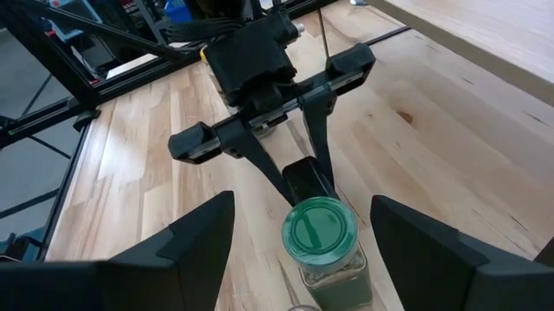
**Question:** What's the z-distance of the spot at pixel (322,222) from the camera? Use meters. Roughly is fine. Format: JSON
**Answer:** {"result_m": 0.17}

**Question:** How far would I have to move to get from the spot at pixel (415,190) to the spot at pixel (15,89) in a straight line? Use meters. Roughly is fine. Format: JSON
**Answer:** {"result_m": 4.42}

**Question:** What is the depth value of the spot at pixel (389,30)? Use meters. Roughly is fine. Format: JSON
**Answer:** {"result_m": 0.49}

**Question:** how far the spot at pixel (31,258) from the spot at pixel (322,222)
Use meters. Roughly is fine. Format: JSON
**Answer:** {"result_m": 0.41}

